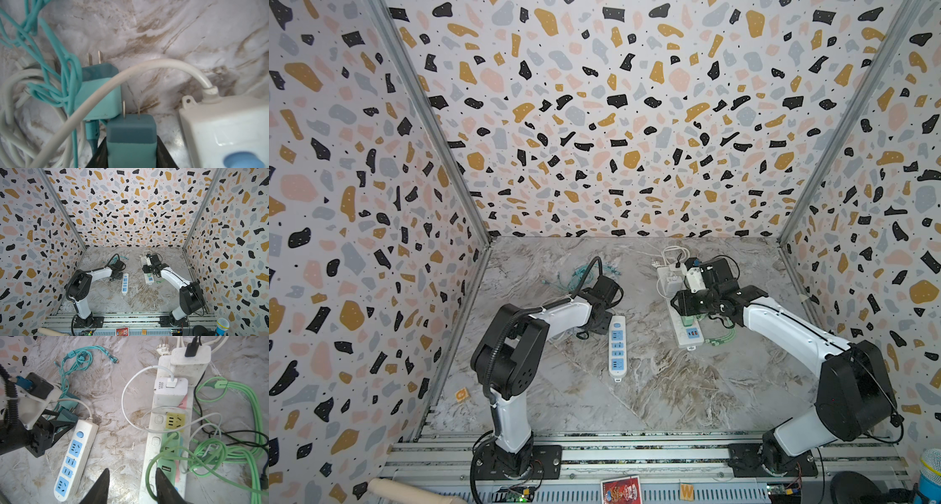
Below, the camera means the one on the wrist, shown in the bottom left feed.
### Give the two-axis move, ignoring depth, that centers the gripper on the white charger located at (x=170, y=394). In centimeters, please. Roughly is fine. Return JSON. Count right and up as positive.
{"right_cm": 6, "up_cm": 5}

